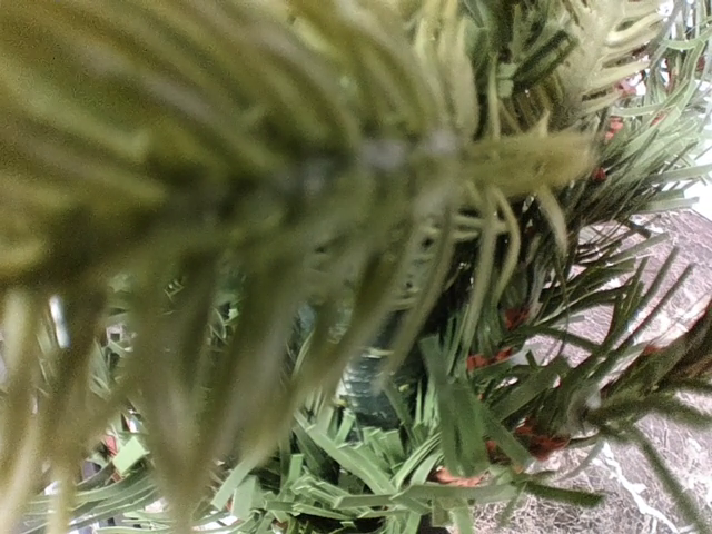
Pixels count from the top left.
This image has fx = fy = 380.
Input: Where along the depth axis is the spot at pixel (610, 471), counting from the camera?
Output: 8.3 inches
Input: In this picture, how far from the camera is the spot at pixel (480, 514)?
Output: 8.7 inches
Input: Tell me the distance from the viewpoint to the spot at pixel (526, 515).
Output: 8.3 inches
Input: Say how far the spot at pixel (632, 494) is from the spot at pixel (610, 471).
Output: 1.1 inches
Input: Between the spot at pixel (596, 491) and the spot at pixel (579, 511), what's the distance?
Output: 0.8 inches
